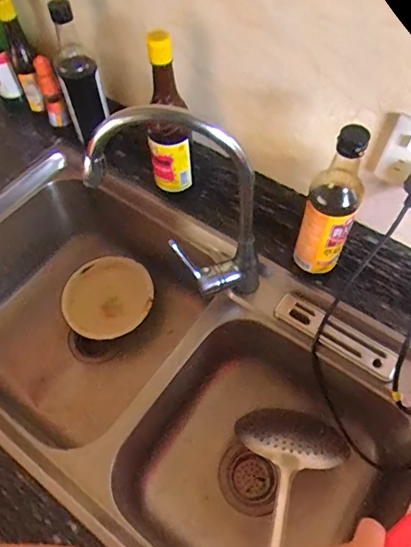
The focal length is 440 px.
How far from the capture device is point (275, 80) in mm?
526

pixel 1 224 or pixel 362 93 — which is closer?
pixel 362 93

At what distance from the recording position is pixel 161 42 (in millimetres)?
518

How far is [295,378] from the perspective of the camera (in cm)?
70.3

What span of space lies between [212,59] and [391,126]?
10.00 inches

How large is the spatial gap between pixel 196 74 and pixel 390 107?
290 mm

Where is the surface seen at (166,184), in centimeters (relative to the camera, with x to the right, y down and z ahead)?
(-6.3, -14.3, 69.8)

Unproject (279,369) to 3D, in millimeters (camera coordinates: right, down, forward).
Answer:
(119, 155, 704)

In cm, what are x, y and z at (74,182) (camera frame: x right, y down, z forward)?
(-25.2, -17.5, 83.8)

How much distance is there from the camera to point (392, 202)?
1.794ft

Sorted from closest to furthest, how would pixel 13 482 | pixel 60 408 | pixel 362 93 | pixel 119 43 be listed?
1. pixel 362 93
2. pixel 13 482
3. pixel 119 43
4. pixel 60 408

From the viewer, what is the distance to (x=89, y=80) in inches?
27.52

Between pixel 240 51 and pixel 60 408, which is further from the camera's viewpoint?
pixel 60 408

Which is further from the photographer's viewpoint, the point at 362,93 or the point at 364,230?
the point at 364,230

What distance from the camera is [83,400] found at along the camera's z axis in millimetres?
784

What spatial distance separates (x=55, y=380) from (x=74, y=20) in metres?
0.589

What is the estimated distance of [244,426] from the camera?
679 millimetres

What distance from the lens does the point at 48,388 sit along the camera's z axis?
2.572 ft

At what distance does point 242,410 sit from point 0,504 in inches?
14.23

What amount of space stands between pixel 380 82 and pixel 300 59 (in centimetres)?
9.0

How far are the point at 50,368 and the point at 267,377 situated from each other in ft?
1.297

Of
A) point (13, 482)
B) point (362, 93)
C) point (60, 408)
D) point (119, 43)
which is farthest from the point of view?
point (60, 408)

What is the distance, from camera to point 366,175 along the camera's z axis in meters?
0.545
